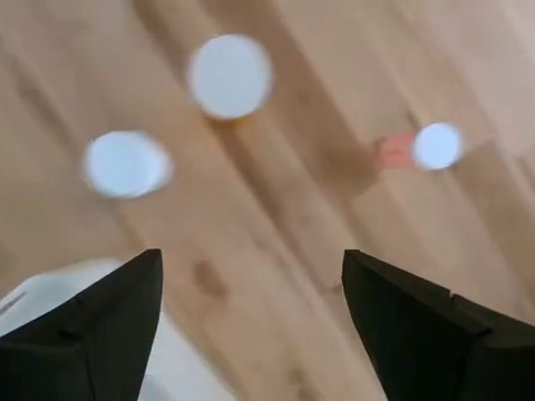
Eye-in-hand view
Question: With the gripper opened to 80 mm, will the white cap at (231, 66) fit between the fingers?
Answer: yes

